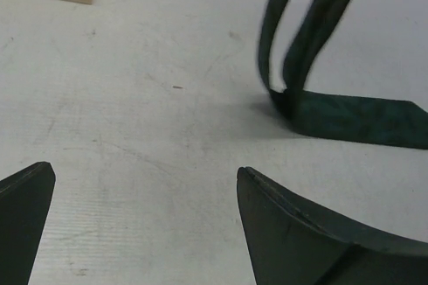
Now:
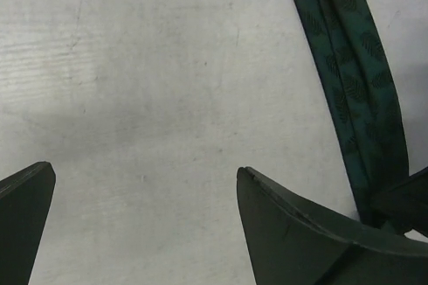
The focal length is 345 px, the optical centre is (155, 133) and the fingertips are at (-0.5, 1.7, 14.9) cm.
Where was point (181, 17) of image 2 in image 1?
[256, 120]
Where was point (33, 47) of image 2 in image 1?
[166, 126]
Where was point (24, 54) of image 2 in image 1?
[160, 129]
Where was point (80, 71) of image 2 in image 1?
[194, 143]
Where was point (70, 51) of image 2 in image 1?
[188, 130]
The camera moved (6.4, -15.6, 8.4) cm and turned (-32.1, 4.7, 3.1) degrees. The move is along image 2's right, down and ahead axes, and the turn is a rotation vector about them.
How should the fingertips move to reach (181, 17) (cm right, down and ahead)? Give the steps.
Match in image 1: (256, 120)
Lens distortion: small
Without the rotation = (256, 120) rotated by (32.1, -4.7, -3.1) degrees = (236, -105)
Disparity in y = -105 − 17 = -122 px
Pixels from centre = -105 − 133 = -238 px
Depth = (focal length × move down − pixels from centre × move ahead) / disparity = (345 × (-15.6) − (-238) × 8.4) / (-122) = (-5382 − (-1999.2)) / (-122) = -3382.8 / (-122) = 27.7 cm
Right of the camera = (x − centre x) × depth / focal length = (181 − 155) × 27.7 / 345 = 2.1 cm
Down from the camera = (y − centre y) × depth / focal length = (17 − 133) × 27.7 / 345 = -9.3 cm
From the fingertips = (right, down, depth) − fingertips = (2.1, -9.3, 27.7) − (-0.5, 1.7, 14.9) = (2.6, -11.0, 12.8) cm
Between the fingers? no
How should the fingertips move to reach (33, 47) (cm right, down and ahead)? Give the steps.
Match in image 1: (166, 126)
Lens distortion: small
Without the rotation = (166, 126) rotated by (32.1, -4.7, -3.1) degrees = (130, -93)
Disparity in y = -93 − 47 = -140 px
Pixels from centre = -93 − 133 = -226 px
Depth = (focal length × move down − pixels from centre × move ahead) / disparity = (345 × (-15.6) − (-226) × 8.4) / (-140) = (-5382 − (-1898.4)) / (-140) = -3483.6 / (-140) = 24.9 cm
Right of the camera = (x − centre x) × depth / focal length = (33 − 155) × 24.9 / 345 = -8.8 cm
Down from the camera = (y − centre y) × depth / focal length = (47 − 133) × 24.9 / 345 = -6.2 cm
From the fingertips = (right, down, depth) − fingertips = (-8.8, -6.2, 24.9) − (-0.5, 1.7, 14.9) = (-8.3, -7.9, 10.0) cm
Between the fingers? no
